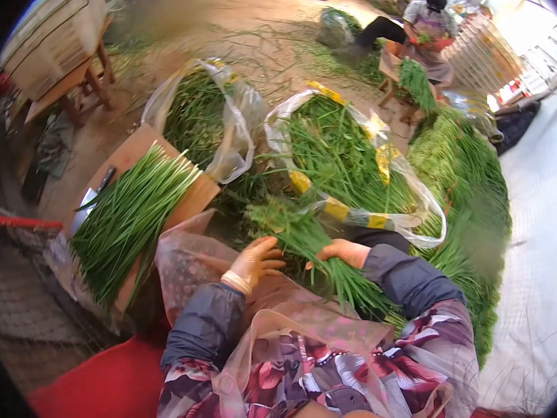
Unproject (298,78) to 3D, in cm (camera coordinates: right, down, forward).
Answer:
(10.9, -75.7, 107.4)

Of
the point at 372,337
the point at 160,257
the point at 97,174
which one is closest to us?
the point at 372,337

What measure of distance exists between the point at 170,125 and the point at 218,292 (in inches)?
27.88

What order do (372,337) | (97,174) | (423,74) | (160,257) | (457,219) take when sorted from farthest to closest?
(423,74)
(457,219)
(97,174)
(160,257)
(372,337)

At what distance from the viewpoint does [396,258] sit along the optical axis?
328mm

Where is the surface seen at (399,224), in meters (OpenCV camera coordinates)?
(0.341, 0.045, 0.532)

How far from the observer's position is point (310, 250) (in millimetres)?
425

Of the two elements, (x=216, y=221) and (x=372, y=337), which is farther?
(x=216, y=221)

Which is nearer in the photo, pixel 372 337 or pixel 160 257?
pixel 372 337

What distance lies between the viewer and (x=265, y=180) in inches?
34.04

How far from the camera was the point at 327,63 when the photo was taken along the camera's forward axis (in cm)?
121.0

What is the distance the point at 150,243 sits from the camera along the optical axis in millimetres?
463

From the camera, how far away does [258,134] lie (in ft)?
2.96

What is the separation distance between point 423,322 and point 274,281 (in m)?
0.33

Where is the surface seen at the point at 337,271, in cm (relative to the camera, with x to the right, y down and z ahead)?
(10.6, 11.4, 36.7)

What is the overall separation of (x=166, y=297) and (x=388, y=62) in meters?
1.53

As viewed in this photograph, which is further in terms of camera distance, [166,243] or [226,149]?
[226,149]

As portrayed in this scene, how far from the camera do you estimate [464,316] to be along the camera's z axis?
194 millimetres

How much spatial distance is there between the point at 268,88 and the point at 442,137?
3.063 feet

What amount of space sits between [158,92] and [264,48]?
2.773ft

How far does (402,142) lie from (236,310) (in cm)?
136.5

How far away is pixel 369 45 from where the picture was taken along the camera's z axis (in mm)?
1220

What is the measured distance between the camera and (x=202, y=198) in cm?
54.7
